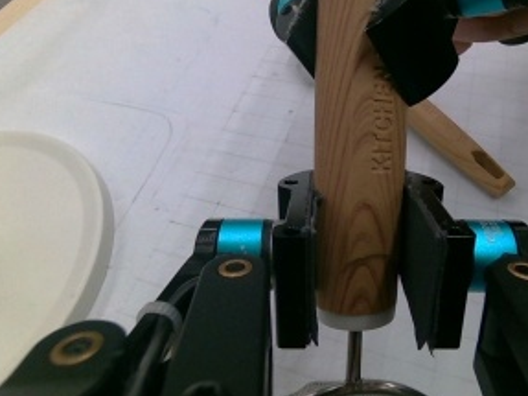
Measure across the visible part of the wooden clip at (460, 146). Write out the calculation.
Physical size: about 1.9 cm
Endpoints: (448, 161), (469, 138)
Apparent size = sqrt((469 - 448)^2 + (161 - 138)^2) = 31 px
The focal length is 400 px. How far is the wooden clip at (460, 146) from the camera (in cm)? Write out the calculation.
Depth = focal length * physical size / apparent size = 400 * 1.9 / 31 = 24.5 cm
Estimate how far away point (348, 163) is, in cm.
8.1
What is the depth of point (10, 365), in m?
0.195
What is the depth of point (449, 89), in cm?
29.6
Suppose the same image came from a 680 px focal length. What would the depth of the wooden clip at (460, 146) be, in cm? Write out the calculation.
Depth = focal length * physical size / apparent size = 680 * 1.9 / 31 = 41.7 cm
